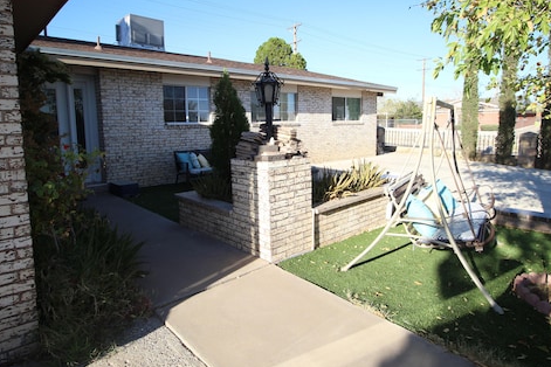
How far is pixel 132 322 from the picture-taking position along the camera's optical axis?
3.11m

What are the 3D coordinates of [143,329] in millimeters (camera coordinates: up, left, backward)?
(-1211, 1107, -3034)

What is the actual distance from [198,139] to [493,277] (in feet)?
26.5

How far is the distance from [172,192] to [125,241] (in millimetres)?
4939

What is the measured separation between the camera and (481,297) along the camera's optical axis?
362 cm

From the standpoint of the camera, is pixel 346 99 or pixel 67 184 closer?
pixel 67 184

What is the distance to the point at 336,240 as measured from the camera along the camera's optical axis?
5237 millimetres

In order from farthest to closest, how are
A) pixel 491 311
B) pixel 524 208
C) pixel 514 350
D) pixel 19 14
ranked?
pixel 524 208
pixel 19 14
pixel 491 311
pixel 514 350

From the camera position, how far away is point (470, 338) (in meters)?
2.93

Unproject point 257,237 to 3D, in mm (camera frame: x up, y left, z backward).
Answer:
(-671, 221, -4476)

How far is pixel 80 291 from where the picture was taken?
2.99 m

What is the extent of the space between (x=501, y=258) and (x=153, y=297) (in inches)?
168

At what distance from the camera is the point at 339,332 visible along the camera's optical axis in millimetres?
2958

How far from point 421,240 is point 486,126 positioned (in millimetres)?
41785

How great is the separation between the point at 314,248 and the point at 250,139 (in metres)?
1.69

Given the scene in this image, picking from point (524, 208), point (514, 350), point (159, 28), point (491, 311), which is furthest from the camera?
point (159, 28)

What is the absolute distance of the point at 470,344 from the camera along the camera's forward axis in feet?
9.36

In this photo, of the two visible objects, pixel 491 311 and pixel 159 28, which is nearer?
pixel 491 311

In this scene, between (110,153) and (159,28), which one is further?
(159,28)

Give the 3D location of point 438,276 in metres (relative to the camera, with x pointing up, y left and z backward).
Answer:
(-1.05, -1.84, -4.11)

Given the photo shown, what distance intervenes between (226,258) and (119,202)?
402 cm

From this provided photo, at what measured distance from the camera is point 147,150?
30.4ft

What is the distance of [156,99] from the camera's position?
926 centimetres
